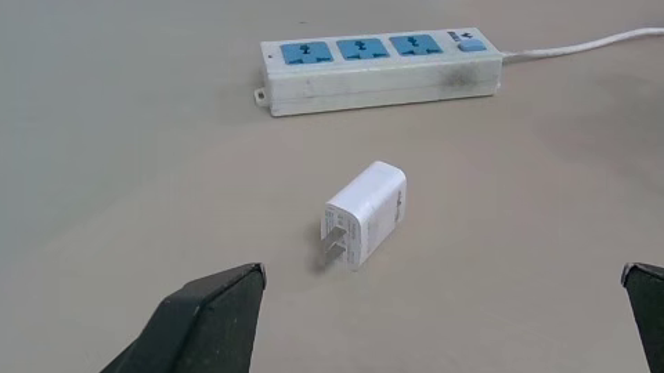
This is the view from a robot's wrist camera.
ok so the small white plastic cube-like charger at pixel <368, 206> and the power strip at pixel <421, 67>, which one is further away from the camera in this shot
the power strip
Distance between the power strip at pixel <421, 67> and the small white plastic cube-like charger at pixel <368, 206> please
16.1 cm
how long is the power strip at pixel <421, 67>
16.7 cm
